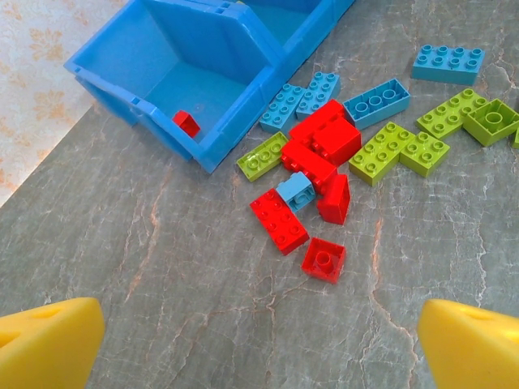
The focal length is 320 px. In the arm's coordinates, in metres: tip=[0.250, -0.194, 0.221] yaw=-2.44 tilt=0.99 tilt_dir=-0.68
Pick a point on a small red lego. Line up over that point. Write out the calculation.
Small red lego: pixel (324, 259)
Spot straight below the gripper: (331, 352)
Error right in the picture ≈ 0.004 m
Error up in the picture ≈ 0.076 m
Picture right, in the arm's axes = (cos(yaw), sin(yaw)) = (cos(-2.44), sin(-2.44)) = (-0.764, -0.645)
Picture up, in the arm's axes = (-sin(yaw), cos(yaw)) = (0.645, -0.764)
Move = error right × picture right + error up × picture up = 0.004 × (-0.764, -0.645) + 0.076 × (0.645, -0.764) = (0.046, -0.061) m
Target = tip + move = (0.250, -0.194) + (0.046, -0.061) = (0.296, -0.255) m
Distance to move = √(0.046² + (-0.061)²) = 0.076 m
Lined up before the move (within 0.02 m)? 0.076 ≥ 0.02, so no
